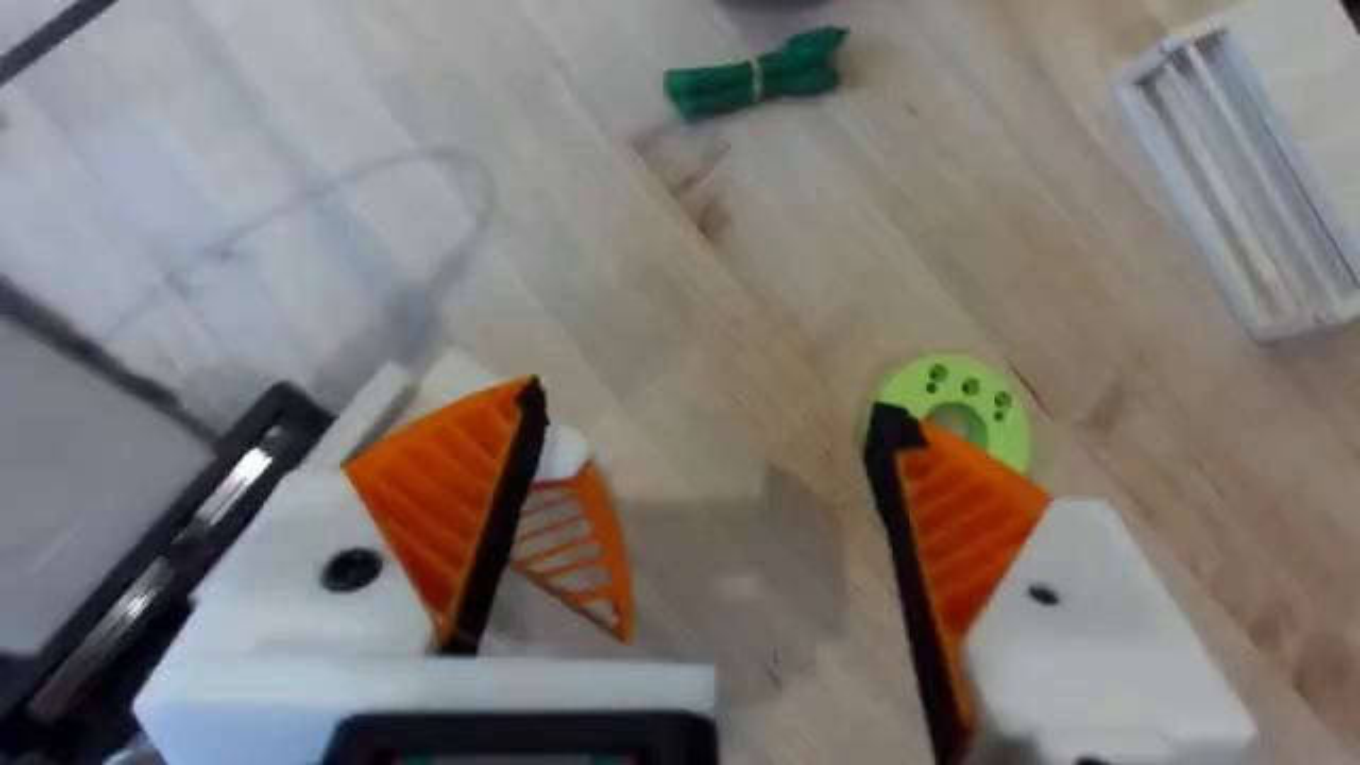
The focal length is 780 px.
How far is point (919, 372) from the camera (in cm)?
40.9
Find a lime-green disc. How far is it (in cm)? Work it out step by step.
Pixel: (946, 389)
Edges: (900, 367), (1029, 432)
Apparent size = sqrt((1029 - 900)**2 + (432 - 367)**2) = 144 px
Physical size ~ 7.7 cm
Depth = focal length * physical size / apparent size = 780 * 7.7 / 144 = 41.7 cm
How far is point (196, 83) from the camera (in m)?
0.403
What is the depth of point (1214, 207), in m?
0.461
